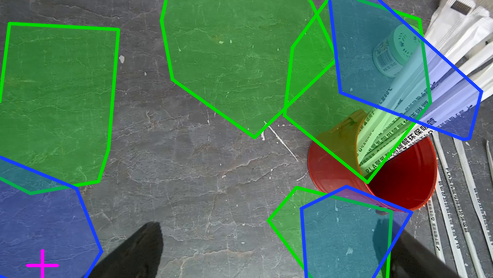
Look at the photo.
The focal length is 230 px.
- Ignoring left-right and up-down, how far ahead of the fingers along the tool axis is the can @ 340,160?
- About 12.4 centimeters
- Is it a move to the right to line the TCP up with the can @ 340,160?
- Yes
